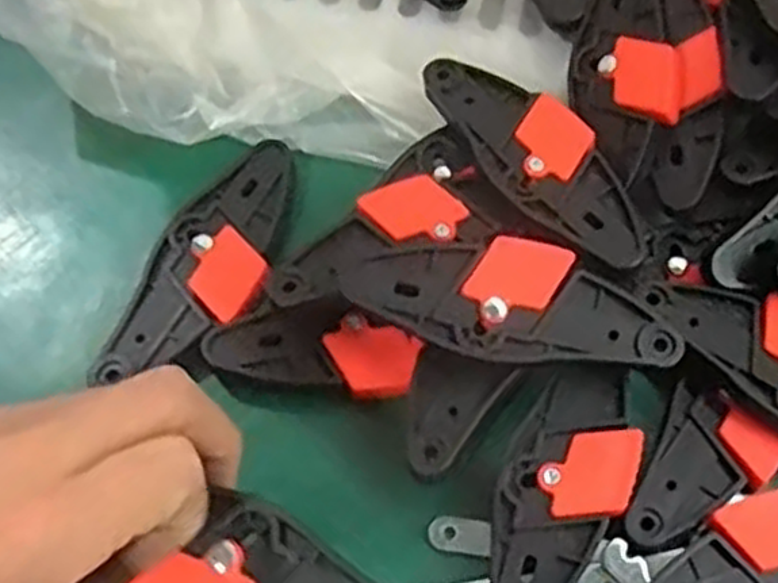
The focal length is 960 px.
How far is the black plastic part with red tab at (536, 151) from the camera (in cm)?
38.6
